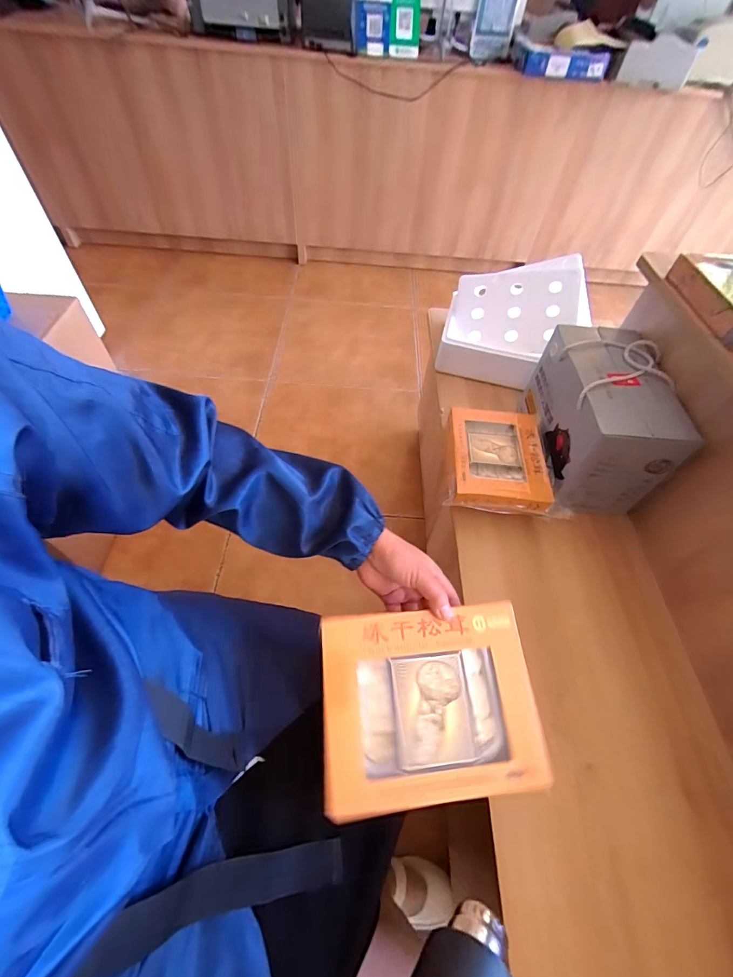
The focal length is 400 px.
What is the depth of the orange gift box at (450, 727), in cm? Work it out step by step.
Edge pixels: (323, 727), (543, 728)
Physical size ~ 20.6 cm
Apparent size = sqrt((543 - 323)**2 + (728 - 727)**2) = 220 px
Depth = focal length * physical size / apparent size = 400 * 20.6 / 220 = 37.5 cm
